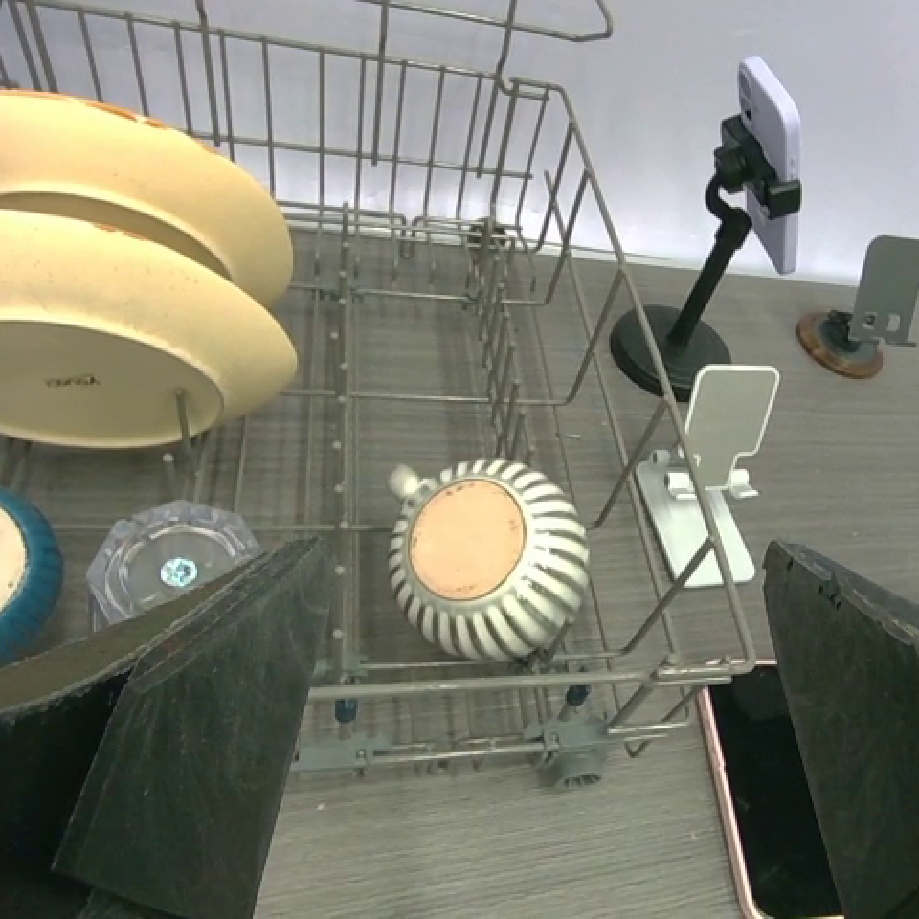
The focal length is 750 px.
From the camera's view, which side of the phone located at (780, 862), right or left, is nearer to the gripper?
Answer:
Left.
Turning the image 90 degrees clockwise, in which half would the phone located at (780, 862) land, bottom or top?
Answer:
Bottom.
